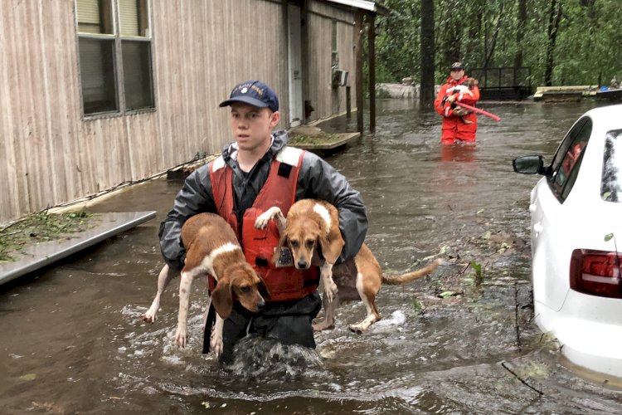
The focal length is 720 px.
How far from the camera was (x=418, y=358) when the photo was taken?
4.70m

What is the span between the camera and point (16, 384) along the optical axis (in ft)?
14.3

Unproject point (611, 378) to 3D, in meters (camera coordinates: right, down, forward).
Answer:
(1.41, 0.80, 3.38)

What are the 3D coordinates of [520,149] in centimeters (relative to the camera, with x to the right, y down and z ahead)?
(444, -122, 1525)

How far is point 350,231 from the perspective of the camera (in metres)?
3.77

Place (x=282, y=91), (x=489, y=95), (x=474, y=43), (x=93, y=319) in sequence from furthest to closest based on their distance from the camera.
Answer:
(x=474, y=43), (x=489, y=95), (x=282, y=91), (x=93, y=319)

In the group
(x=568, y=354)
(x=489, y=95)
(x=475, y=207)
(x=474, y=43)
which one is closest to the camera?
(x=568, y=354)

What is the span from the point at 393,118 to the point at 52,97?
1665 centimetres

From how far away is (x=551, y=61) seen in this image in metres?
36.0

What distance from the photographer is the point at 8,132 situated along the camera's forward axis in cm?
793

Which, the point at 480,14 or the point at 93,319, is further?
the point at 480,14

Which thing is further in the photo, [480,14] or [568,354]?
[480,14]

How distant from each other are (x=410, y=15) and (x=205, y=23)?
27301 millimetres

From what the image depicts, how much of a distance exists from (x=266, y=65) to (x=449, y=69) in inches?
935

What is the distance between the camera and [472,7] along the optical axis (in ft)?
113

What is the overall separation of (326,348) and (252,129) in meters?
1.85

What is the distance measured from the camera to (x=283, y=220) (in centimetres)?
373

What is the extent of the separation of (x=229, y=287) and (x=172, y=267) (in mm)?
550

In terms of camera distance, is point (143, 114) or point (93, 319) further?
point (143, 114)

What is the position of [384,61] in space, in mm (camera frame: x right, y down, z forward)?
(4199, -8374, 41188)

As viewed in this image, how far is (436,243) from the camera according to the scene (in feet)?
25.3

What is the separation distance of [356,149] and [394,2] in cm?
2343

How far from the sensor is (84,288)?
6395 mm
